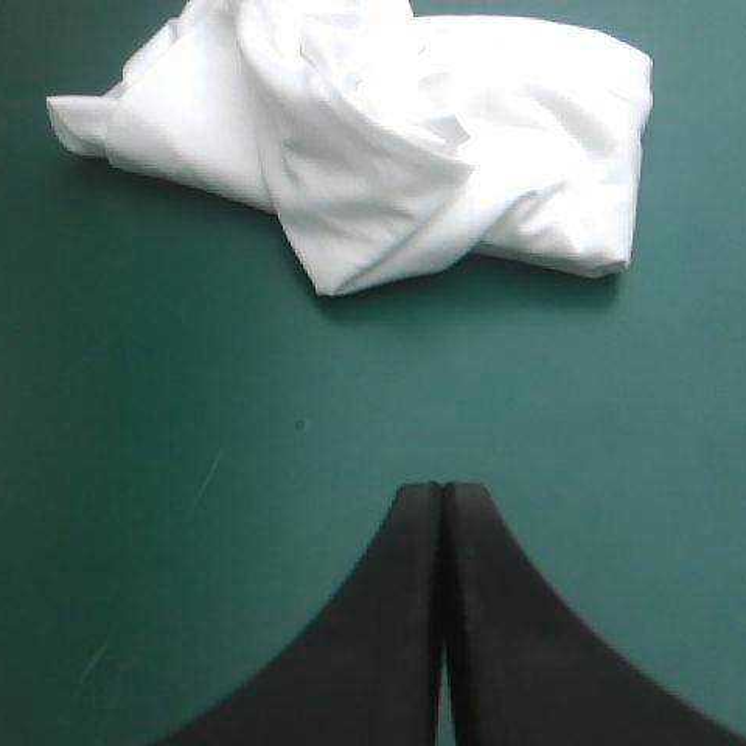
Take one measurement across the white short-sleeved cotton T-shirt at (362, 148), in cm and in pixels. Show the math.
True span ≈ 30.2 cm
Edges: (66, 148), (641, 148)
Span in pixels = 641 - 66 = 575 px
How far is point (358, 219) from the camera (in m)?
0.356
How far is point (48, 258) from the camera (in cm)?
38.5
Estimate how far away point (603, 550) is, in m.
0.301
